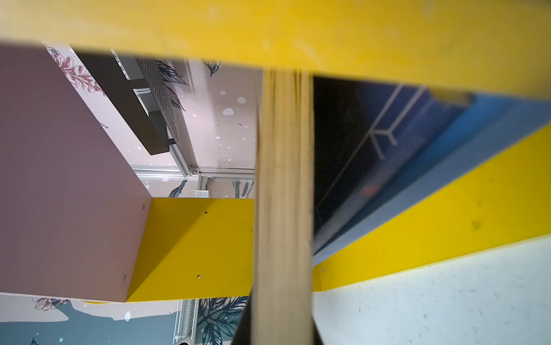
Input: Estimate the distance between the camera and the surface at [527, 289]. [millimetres] Tell me briefly.
Output: Roughly 145 millimeters.
Input: At what distance from the camera does the surface at [185, 91] appear, in millimetres? Answer in a sentence.
Output: The surface at [185, 91] sits about 535 millimeters away.
Input: Estimate the distance between the camera and the surface at [332, 190]. [millimetres] Answer in a sentence.
Output: I'd say 84 millimeters.
Input: Guess how far the surface at [477, 291] is from the lens. [millimetres] Tell me briefly.
Output: Looks like 175 millimeters.
